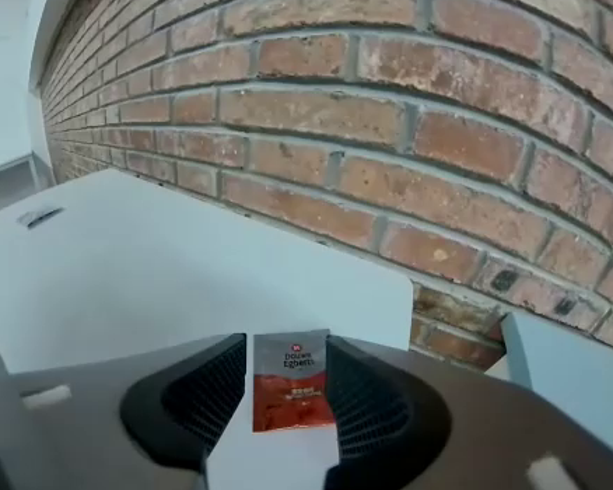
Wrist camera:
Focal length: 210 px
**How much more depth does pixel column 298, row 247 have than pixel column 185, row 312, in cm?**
11 centimetres

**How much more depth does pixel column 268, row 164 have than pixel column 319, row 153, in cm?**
3 centimetres

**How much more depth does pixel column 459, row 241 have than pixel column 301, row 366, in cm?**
6 centimetres

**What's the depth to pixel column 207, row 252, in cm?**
23 centimetres

